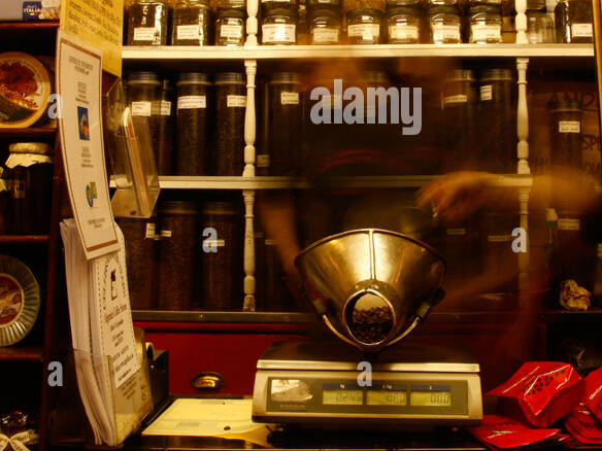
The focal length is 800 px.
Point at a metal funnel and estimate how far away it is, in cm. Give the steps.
Location: (371, 285)
Edges: (300, 278), (444, 291)
Size in pixels = sqrt((444 - 300)^2 + (291 - 278)^2) = 145 px
Real size ≈ 21.3 cm
Depth = focal length * real size / size in pixels = 800 * 21.3 / 145 = 117.5 cm
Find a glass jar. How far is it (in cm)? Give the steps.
Location: (176, 252)
Edges: (174, 309), (177, 201)
Size in pixels = sqrt((177 - 174)^2 + (309 - 201)^2) = 108 px
Real size ≈ 26.3 cm
Depth = focal length * real size / size in pixels = 800 * 26.3 / 108 = 194.8 cm
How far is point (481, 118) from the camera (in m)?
2.006
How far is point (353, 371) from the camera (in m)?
1.189
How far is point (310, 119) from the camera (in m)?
1.977
